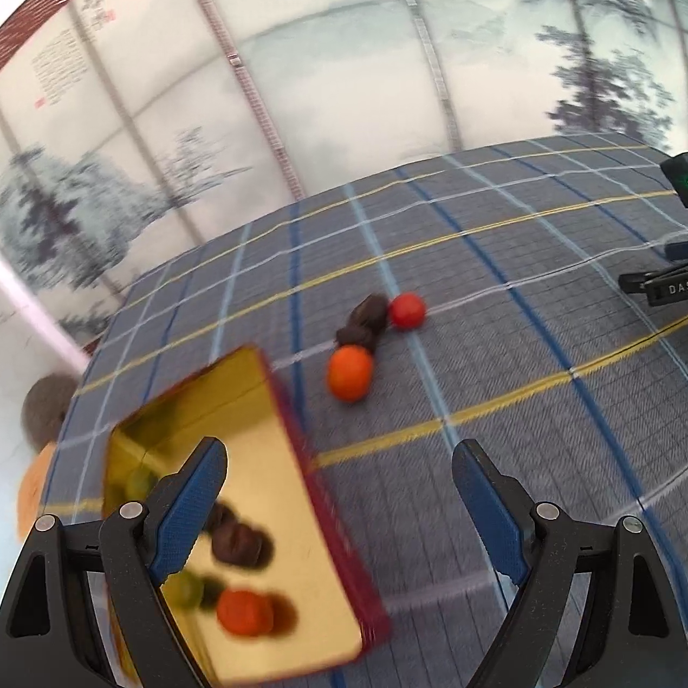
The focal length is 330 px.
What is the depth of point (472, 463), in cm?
9.2
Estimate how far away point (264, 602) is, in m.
0.15
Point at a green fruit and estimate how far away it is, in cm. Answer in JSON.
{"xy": [184, 589], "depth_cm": 16.0}
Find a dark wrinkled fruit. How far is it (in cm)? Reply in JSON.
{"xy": [370, 315], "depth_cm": 27.4}
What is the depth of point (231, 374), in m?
0.27
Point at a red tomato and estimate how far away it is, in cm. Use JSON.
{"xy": [407, 312], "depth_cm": 26.7}
